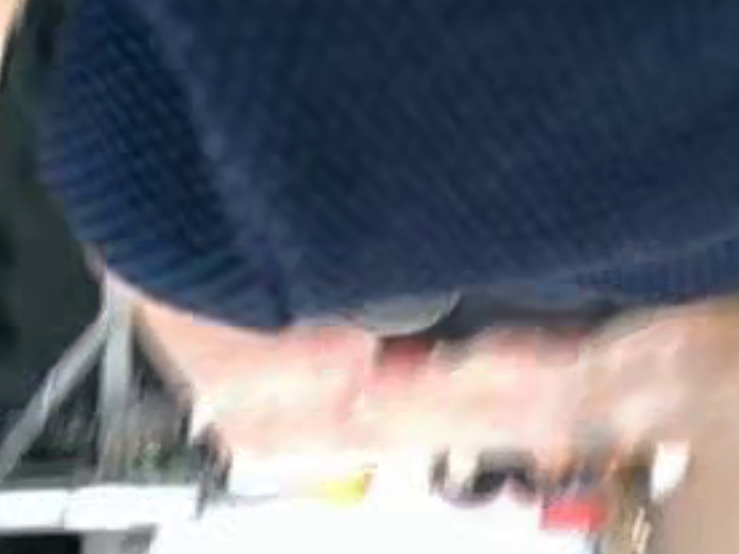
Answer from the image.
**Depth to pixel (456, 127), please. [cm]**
9.8 centimeters

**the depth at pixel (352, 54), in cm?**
9.1 centimeters

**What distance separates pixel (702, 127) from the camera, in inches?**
4.3 inches

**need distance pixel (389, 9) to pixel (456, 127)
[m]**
0.015 meters

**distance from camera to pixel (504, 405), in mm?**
758 millimeters

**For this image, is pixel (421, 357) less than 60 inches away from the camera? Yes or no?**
Yes

